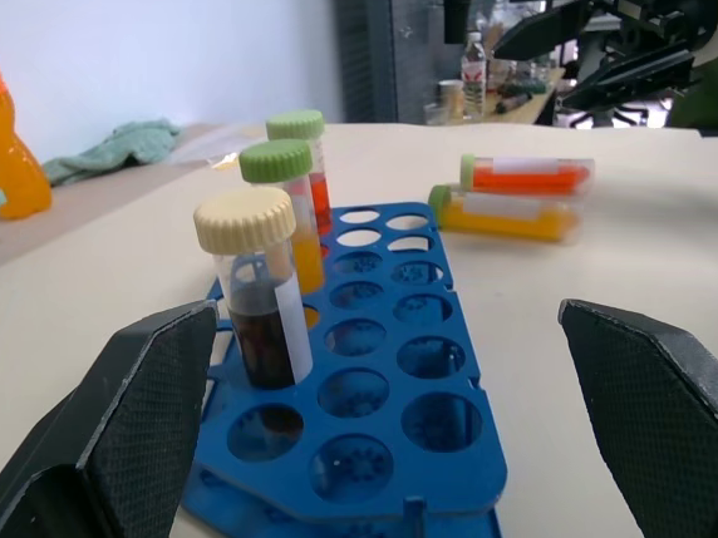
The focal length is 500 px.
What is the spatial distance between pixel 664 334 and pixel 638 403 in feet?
0.037

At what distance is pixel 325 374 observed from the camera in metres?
0.193

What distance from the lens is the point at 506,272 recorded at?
338 mm

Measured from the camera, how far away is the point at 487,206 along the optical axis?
15.14 inches

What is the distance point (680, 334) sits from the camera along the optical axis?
0.244 ft

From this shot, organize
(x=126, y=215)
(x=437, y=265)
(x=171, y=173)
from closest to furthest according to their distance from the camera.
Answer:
(x=437, y=265)
(x=126, y=215)
(x=171, y=173)

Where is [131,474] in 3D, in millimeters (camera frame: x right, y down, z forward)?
(-30, 27, 63)

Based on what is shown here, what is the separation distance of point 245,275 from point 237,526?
93mm

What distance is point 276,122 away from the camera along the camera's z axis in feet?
0.942

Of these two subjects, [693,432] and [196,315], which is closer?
[693,432]

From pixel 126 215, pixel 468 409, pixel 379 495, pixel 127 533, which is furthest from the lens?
pixel 126 215

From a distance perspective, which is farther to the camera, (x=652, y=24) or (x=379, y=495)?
(x=652, y=24)

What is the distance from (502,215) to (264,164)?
0.720 ft

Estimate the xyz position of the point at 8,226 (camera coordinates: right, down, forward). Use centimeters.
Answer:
(-39.2, -4.8, 53.8)

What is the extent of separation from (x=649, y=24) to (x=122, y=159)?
63.9 centimetres

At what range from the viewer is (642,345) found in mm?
74

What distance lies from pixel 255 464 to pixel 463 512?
6.6 centimetres

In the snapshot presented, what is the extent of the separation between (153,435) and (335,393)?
0.129 meters

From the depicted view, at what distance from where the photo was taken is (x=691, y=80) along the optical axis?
302 millimetres

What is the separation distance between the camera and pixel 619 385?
0.081 m

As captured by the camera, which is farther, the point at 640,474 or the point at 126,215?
the point at 126,215

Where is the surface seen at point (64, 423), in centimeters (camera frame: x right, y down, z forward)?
(-3.6, 1.9, 5.9)

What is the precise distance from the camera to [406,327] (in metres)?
0.216
